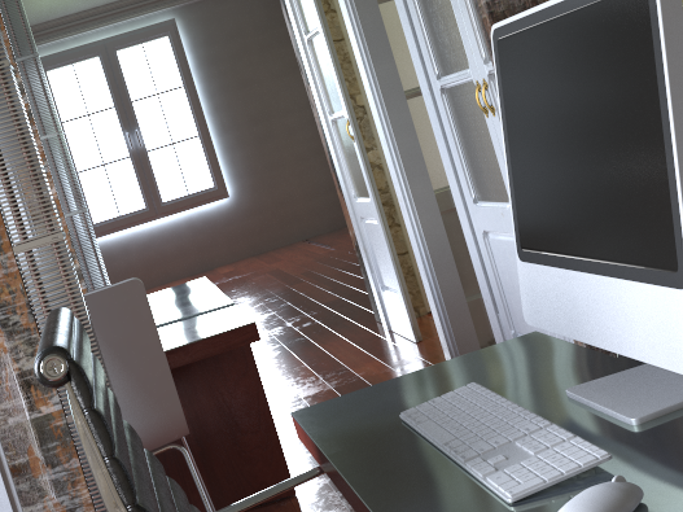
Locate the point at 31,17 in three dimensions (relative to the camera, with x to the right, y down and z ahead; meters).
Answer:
(-3.07, -2.37, 11.09)

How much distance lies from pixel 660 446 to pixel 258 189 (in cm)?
1121

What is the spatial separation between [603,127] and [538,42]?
19cm

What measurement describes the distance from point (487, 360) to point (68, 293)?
109cm

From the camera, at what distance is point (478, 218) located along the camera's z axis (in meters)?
4.07

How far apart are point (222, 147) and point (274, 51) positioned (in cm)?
118

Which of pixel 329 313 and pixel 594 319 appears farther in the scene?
pixel 329 313

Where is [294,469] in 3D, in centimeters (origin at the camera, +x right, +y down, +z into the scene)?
(-17, 76, 414)

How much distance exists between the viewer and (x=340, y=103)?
18.6 ft

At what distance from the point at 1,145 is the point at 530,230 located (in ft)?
4.65

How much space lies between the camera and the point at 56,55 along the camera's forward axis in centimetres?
1171

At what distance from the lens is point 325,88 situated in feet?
19.2

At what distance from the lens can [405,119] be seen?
4.90 m

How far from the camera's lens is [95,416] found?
1.13 m

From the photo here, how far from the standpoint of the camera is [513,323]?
13.5 ft

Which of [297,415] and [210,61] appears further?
[210,61]

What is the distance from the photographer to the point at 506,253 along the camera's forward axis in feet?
12.9

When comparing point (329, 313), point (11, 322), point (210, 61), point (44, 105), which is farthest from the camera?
point (210, 61)

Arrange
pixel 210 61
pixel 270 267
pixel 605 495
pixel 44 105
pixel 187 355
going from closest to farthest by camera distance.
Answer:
pixel 605 495
pixel 187 355
pixel 44 105
pixel 270 267
pixel 210 61

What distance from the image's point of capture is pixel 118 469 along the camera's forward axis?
1133mm

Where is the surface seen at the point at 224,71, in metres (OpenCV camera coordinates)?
(-1.25, -1.98, 12.19)

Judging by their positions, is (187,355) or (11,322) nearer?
(11,322)

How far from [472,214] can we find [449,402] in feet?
8.46
